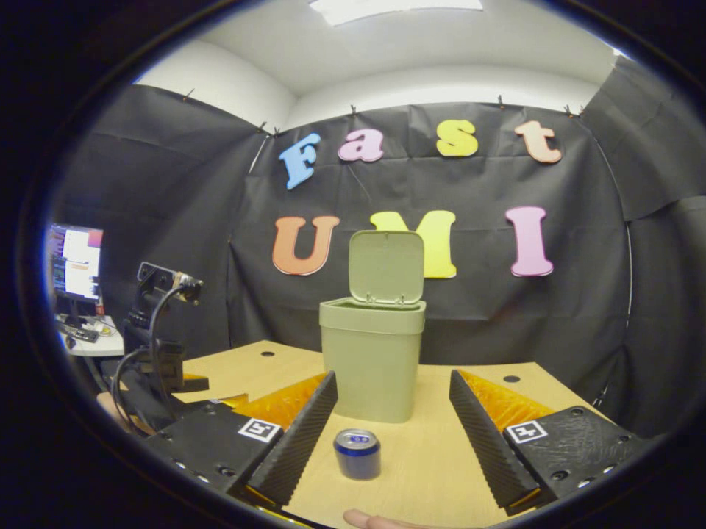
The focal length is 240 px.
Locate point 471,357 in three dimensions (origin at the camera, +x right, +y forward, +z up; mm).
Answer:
(432, 738, -404)

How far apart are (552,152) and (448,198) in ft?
1.86

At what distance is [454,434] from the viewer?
12.76 inches

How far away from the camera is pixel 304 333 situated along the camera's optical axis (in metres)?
0.98

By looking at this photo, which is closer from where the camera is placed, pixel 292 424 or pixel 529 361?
pixel 292 424

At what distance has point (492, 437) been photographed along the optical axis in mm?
55

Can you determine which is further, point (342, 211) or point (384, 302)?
point (342, 211)

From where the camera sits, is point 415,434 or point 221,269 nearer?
point 415,434

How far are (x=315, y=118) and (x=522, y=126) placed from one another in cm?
123.2

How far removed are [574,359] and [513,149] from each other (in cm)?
105.3

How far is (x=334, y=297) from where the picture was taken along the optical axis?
96.8cm

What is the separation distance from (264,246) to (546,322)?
1.29 metres

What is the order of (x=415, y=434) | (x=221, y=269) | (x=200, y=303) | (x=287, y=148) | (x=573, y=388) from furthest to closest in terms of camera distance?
(x=287, y=148) → (x=221, y=269) → (x=200, y=303) → (x=573, y=388) → (x=415, y=434)

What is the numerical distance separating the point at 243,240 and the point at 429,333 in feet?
3.34

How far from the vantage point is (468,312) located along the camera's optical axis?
2.513ft

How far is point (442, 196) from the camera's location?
0.89 meters

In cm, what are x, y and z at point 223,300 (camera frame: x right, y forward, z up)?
(-66.6, 103.6, -19.4)

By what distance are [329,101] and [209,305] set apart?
5.194ft

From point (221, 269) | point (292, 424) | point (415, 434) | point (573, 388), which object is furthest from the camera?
point (221, 269)

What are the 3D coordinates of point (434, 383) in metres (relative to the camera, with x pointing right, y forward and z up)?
(0.232, 0.597, -0.417)

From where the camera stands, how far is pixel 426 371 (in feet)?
2.30

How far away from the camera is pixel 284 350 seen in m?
0.90

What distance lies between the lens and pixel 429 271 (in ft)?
2.85
